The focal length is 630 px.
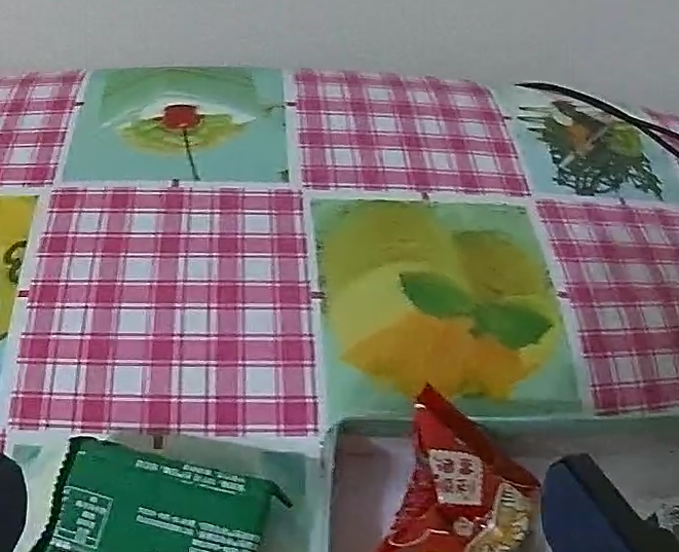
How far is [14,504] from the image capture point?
9.4cm

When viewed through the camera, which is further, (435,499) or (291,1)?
(291,1)

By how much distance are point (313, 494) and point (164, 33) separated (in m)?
0.265

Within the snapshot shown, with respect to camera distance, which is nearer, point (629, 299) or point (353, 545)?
point (353, 545)

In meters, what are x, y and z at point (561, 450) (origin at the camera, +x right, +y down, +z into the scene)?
(0.088, 0.068, 0.231)

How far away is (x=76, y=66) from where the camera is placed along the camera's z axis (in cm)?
33.9

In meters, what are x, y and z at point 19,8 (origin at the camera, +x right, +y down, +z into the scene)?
(-0.182, -0.156, 0.307)

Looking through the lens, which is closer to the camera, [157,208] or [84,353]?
[84,353]

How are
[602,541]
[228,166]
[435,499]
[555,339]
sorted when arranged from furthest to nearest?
[228,166], [555,339], [435,499], [602,541]

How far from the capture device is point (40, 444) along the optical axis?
0.215 m

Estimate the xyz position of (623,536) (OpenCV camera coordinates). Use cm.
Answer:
(4.3, 3.8, 8.2)

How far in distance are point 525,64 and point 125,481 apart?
1.117 feet

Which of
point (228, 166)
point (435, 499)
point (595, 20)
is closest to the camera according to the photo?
point (435, 499)

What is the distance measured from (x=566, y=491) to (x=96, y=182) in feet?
0.851

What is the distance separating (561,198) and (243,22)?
0.204 m

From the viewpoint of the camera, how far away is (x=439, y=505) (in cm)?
18.2

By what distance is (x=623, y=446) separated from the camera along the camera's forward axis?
237mm

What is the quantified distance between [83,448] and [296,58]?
0.255 meters

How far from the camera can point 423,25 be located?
356 millimetres

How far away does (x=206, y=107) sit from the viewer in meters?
0.327

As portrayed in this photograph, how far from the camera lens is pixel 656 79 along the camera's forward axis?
0.399 meters

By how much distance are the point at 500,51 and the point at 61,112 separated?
0.877 ft

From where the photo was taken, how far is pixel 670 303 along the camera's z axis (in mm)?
295
